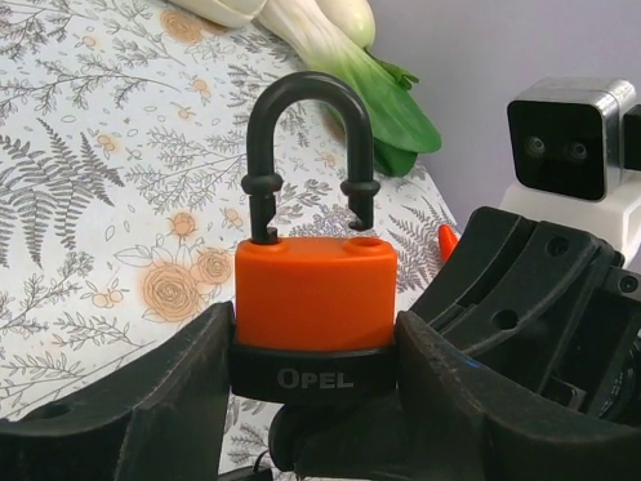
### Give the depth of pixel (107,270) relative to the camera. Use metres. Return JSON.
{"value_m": 0.331}

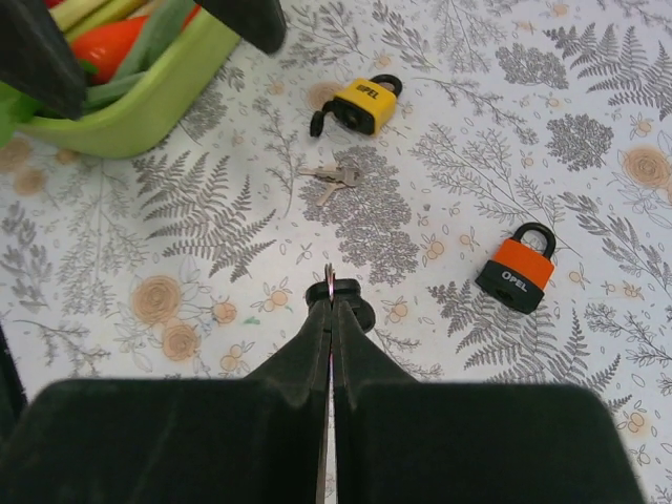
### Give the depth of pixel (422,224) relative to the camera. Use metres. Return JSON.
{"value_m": 0.341}

